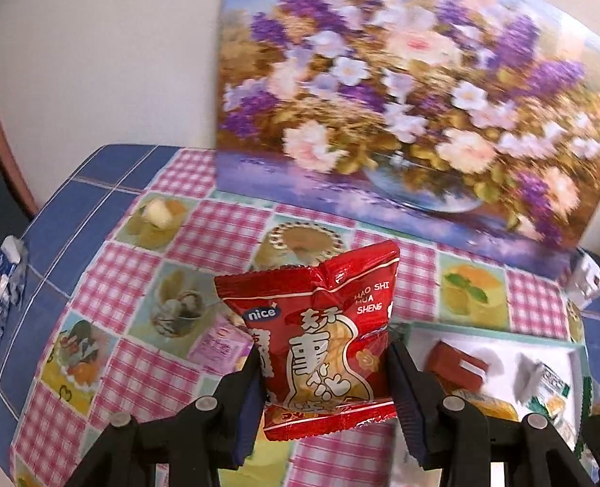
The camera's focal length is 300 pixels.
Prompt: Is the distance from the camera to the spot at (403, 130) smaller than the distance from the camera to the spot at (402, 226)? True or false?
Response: True.

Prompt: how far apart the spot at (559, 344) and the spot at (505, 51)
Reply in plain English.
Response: ~38.5 cm

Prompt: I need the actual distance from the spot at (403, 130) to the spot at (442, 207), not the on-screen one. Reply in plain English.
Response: Just about 12.0 cm.

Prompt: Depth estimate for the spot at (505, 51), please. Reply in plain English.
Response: The camera is 22.8 cm from the spot at (505, 51).

